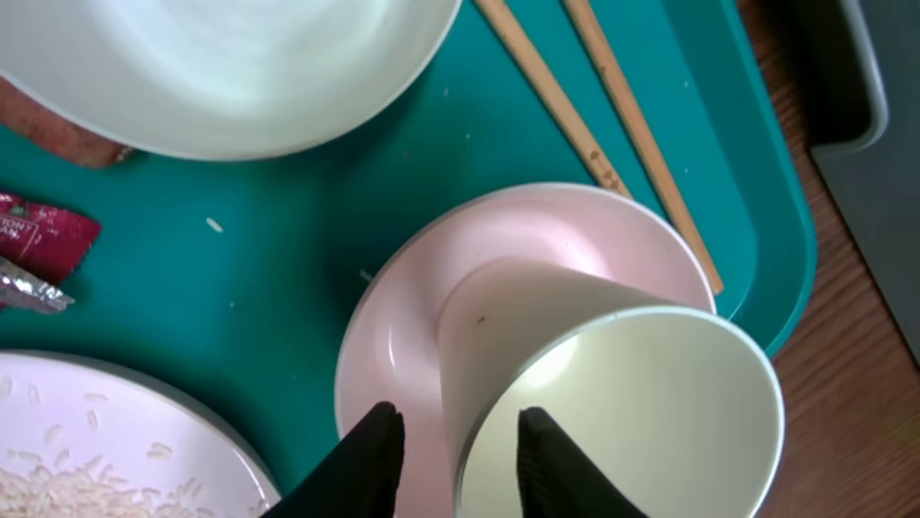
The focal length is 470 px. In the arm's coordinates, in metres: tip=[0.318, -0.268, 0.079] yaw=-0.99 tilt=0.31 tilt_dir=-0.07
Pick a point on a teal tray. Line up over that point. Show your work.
Teal tray: at (216, 310)
Spot straight below the gripper: (456, 425)
Error right in the image ≈ -0.070 m
Error up in the image ≈ 0.001 m
Image right, in the arm's axes = (cos(yaw), sin(yaw)) = (cos(-0.99), sin(-0.99)) = (0.549, -0.836)
Image up, in the arm's axes = (-sin(yaw), cos(yaw)) = (0.836, 0.549)
Move = error right × image right + error up × image up = -0.070 × (0.549, -0.836) + 0.001 × (0.836, 0.549) = (-0.038, 0.059) m
Goal = tip + move = (0.318, -0.268) + (-0.038, 0.059) = (0.280, -0.209) m
Distance to move = √((-0.038)² + 0.059²) = 0.070 m
Lined up before the move (within 0.02 m)? 0.070 ≥ 0.02, so no
